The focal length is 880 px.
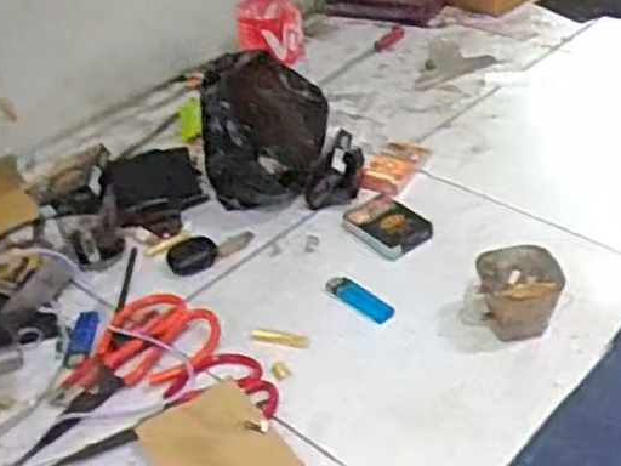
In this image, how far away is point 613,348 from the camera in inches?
31.47

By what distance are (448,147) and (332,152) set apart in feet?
0.586

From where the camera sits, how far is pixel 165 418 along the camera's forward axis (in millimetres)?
776

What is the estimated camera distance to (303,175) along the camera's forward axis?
3.434 ft

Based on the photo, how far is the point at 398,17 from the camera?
1.454 meters

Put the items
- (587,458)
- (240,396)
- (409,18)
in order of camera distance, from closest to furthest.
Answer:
(587,458)
(240,396)
(409,18)

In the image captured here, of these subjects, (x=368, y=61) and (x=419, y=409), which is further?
(x=368, y=61)

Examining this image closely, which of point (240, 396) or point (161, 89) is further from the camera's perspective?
point (161, 89)

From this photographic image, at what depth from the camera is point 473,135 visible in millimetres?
1153

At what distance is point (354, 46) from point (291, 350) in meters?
0.674

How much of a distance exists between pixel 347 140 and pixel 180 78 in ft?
1.168

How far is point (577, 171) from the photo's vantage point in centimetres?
123.1

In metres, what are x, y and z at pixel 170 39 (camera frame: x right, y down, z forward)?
(-0.197, -0.273, 1.245)

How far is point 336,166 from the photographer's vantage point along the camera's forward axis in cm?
101.8

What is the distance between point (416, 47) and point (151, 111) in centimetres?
41.4

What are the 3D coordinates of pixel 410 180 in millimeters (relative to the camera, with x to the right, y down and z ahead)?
(122, -64, 1064)

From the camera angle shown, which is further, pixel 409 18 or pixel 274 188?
pixel 409 18

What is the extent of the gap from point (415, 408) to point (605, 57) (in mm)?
697

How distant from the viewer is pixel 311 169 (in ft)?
3.443

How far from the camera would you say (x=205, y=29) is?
1290mm

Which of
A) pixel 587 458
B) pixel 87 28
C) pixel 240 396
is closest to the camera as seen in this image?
pixel 587 458

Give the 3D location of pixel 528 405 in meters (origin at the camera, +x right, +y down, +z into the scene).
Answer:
(0.201, 0.160, 0.803)

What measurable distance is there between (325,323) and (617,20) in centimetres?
79.4
